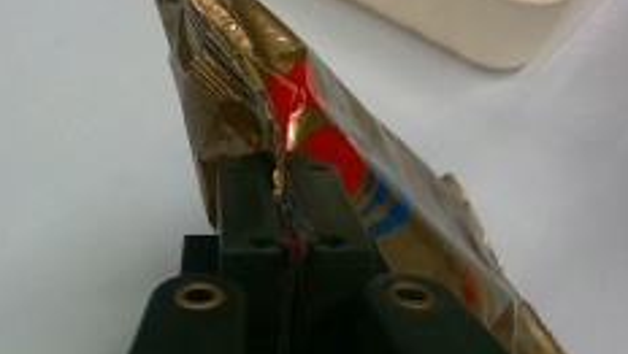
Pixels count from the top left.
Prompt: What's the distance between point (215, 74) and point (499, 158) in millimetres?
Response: 194

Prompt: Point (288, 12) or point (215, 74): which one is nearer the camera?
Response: point (215, 74)

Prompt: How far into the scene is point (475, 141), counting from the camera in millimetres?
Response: 287

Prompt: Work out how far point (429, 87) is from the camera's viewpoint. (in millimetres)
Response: 305

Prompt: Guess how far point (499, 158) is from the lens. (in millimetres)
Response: 282

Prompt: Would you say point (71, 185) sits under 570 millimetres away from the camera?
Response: Yes

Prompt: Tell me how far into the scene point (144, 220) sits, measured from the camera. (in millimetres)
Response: 245

